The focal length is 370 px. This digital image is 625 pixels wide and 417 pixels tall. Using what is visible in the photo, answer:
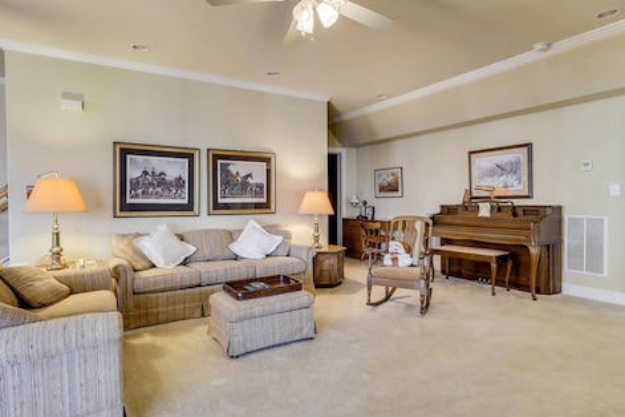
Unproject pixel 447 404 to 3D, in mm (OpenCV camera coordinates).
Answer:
(757, 1097, 2107)

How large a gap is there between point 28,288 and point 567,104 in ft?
18.0

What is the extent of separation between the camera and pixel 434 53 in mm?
3998

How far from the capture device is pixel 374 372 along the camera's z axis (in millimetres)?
2492

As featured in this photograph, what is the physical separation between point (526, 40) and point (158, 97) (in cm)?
395

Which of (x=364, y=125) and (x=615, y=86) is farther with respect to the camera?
(x=364, y=125)

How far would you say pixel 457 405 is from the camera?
2.09 metres

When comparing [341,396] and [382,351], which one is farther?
[382,351]

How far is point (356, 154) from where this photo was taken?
7.74 meters

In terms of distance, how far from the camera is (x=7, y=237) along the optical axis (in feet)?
15.1

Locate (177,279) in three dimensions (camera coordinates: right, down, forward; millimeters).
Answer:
(-1288, 674, 3530)

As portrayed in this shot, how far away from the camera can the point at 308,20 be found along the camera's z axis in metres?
2.37

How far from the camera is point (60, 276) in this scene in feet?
9.56

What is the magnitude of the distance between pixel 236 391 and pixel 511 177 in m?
4.40

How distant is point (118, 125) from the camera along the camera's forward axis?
412 centimetres

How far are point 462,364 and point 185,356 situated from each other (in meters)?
1.99

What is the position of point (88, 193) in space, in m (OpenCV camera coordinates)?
(-2.41, -0.16, 3.98)

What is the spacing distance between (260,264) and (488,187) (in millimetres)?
3152

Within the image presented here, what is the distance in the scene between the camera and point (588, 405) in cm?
209

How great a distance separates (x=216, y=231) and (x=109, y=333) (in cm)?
266

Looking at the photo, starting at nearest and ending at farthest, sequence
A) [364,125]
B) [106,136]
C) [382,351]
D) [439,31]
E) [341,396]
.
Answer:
[341,396] → [382,351] → [439,31] → [106,136] → [364,125]

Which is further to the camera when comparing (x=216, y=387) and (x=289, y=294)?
(x=289, y=294)

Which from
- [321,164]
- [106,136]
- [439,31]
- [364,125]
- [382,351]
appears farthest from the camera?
[364,125]
